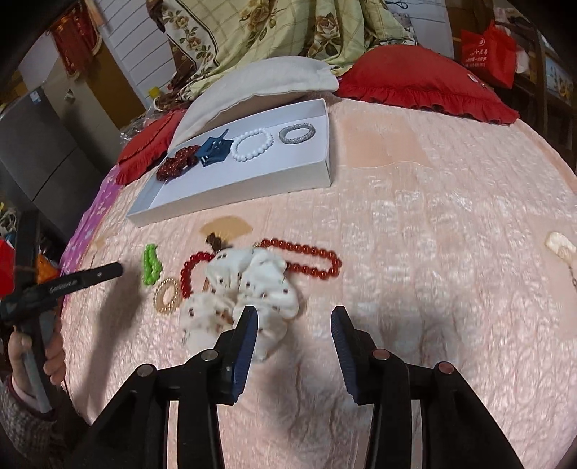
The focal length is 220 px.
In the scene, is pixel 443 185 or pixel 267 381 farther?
pixel 443 185

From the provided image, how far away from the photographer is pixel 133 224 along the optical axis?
1.116ft

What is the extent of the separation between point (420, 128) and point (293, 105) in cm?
21.3

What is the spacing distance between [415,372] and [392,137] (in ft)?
0.920

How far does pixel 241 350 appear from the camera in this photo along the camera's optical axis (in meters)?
0.081

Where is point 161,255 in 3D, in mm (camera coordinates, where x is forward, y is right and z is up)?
(254, -167, 1)

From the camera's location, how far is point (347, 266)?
0.169 metres

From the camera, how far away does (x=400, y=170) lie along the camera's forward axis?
20.6cm

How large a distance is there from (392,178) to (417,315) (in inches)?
5.58

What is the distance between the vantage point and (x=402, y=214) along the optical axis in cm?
17.7

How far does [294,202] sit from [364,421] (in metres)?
0.204

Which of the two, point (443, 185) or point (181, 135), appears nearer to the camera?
point (443, 185)

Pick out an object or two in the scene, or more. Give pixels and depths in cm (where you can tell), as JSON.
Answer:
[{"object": "white tray", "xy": [252, 183], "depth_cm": 22.9}, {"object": "white dotted scrunchie", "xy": [249, 296], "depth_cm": 14.6}, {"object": "floral quilt", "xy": [271, 32]}, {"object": "red bead necklace", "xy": [307, 259]}, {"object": "green bead bracelet", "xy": [150, 264]}, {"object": "red bag", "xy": [486, 50]}]

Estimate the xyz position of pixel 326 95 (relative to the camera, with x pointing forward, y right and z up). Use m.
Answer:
(0.370, 0.074, 0.334)

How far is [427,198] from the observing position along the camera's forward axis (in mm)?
177

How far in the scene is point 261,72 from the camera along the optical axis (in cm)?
33.3

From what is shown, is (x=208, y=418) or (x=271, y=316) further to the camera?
(x=271, y=316)

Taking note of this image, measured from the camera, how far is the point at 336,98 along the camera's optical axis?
1.113 ft
